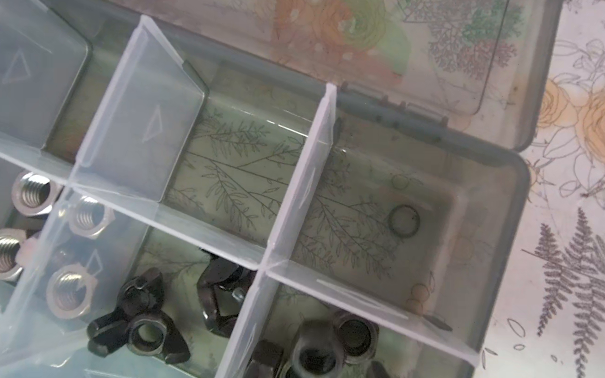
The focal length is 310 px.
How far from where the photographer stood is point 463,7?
17.1 centimetres

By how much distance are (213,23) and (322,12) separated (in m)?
0.061

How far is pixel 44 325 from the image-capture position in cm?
11.8

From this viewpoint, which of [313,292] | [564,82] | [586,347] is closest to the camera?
[313,292]

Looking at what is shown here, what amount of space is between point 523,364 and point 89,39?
0.268 m

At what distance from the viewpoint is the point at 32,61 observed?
0.157 metres

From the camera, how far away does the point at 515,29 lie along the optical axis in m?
0.166

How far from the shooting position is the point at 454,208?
0.493 feet

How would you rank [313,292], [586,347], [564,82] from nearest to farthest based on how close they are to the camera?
[313,292]
[586,347]
[564,82]

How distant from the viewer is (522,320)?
0.462 ft

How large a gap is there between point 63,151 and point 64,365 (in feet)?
0.350

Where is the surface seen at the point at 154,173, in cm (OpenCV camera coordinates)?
(-7.0, -0.7, 15.2)

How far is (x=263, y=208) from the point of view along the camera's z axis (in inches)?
6.31

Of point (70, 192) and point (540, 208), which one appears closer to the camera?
point (70, 192)

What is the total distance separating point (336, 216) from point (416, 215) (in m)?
0.040

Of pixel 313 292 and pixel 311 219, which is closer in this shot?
pixel 313 292

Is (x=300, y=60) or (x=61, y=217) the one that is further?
(x=300, y=60)

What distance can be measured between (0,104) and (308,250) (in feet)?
0.509

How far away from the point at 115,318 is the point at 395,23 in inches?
7.76

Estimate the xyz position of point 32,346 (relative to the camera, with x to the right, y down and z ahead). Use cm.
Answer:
(-9.8, 5.4, 11.6)

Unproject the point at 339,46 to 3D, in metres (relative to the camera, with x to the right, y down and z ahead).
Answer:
(0.021, -0.072, 0.173)

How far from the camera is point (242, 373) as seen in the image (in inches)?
4.98

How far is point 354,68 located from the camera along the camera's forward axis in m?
0.170
